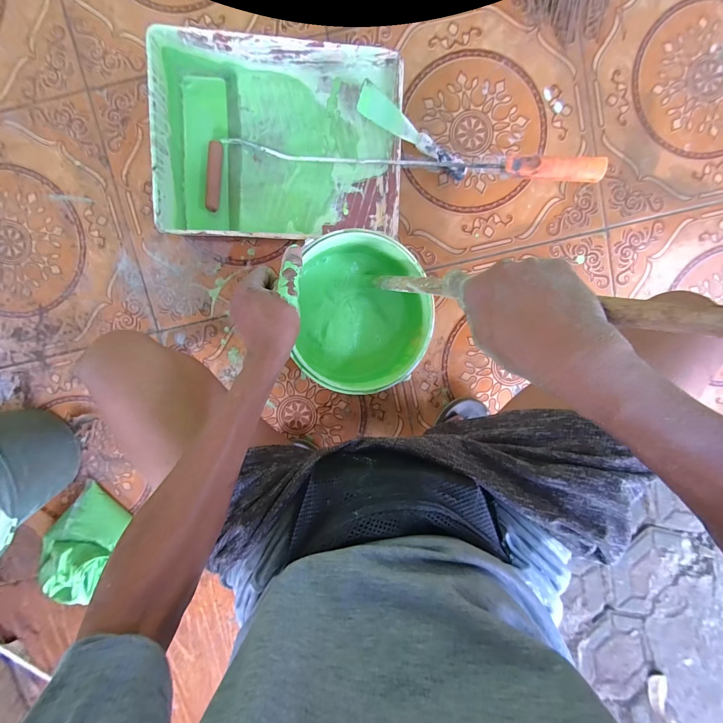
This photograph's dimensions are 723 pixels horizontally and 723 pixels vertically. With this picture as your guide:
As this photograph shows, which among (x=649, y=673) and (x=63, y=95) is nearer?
(x=63, y=95)

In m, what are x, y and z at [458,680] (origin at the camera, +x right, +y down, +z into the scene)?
(0.063, 0.207, 0.206)

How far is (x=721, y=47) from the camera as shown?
0.527 metres

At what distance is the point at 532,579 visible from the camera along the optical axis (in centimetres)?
31.7

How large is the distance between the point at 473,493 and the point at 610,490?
0.422 feet

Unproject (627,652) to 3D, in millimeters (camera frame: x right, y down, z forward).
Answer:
(572, 625, 680)

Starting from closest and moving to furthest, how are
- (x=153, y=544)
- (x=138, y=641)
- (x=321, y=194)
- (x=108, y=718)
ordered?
1. (x=108, y=718)
2. (x=138, y=641)
3. (x=153, y=544)
4. (x=321, y=194)

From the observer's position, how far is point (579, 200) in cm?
54.7

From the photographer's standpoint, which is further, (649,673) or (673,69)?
(649,673)

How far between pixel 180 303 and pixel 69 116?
1.138 ft

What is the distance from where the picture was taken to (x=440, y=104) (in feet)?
1.739

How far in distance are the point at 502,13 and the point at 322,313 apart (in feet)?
1.894

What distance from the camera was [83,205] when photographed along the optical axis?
538 millimetres

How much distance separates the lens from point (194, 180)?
52.3 cm

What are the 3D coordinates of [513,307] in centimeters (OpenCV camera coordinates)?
(10.4, -3.7, 21.8)

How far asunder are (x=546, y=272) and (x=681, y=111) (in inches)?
25.19

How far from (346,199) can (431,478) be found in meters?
0.437

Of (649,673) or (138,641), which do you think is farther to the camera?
(649,673)

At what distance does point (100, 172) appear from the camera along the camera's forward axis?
0.534 meters

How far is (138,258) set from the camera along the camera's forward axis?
546 millimetres

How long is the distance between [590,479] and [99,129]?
0.857 m

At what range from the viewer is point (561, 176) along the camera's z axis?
0.447 m

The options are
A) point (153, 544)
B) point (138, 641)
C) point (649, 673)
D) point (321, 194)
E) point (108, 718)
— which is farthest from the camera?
point (649, 673)
